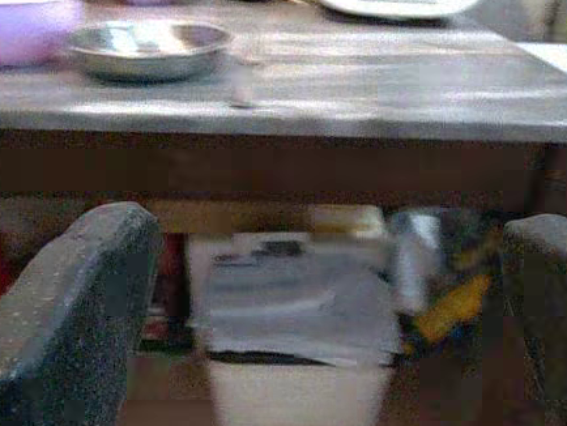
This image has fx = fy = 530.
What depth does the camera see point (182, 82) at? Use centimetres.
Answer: 47.0
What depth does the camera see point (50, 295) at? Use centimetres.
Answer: 6.7
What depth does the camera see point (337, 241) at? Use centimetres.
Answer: 103.5
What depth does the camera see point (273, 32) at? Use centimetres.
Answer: 69.1
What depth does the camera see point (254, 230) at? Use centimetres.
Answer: 101.3
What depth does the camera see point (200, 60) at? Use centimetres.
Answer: 46.1
